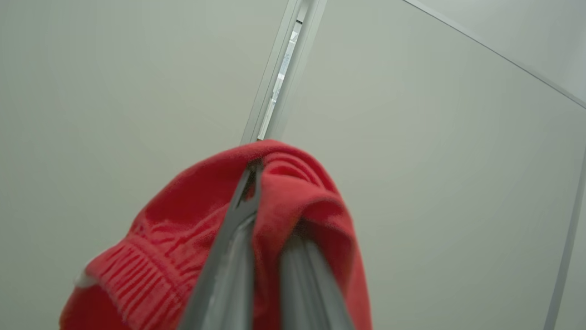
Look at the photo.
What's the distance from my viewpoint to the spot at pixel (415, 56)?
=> 68.3 cm or so.
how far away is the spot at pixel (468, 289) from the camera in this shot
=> 79.4 cm.
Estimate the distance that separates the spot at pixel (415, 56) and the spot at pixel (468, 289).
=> ~64.7 cm
